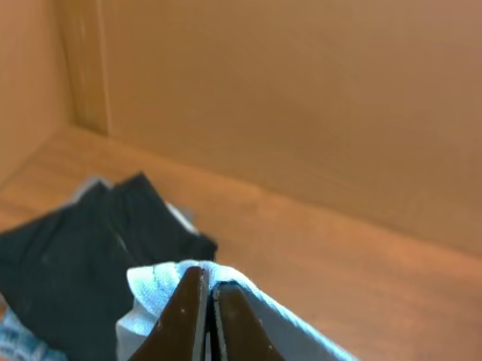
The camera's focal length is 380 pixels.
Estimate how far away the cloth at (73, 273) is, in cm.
53.8
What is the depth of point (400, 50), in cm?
57.6
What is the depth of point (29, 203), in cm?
74.5
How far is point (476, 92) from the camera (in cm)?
57.9
